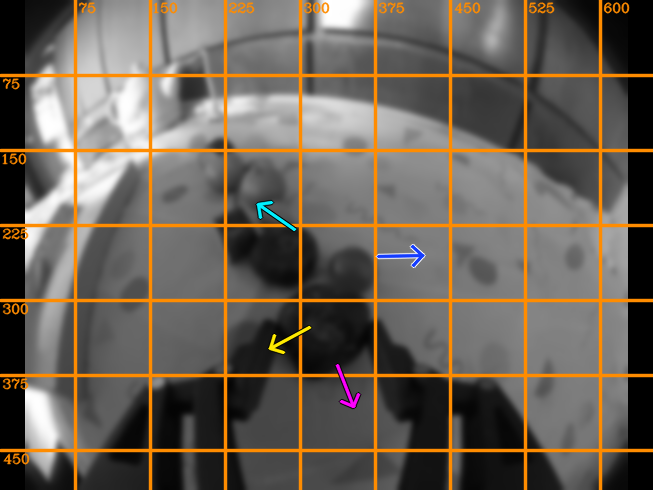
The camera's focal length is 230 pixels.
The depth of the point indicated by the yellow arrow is 9.9 centimetres.
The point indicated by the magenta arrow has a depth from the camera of 10.6 centimetres.
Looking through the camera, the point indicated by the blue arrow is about 17.0 centimetres away.
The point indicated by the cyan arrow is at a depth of 18.1 centimetres.
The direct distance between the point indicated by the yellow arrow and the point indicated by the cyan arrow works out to 12.3 centimetres.
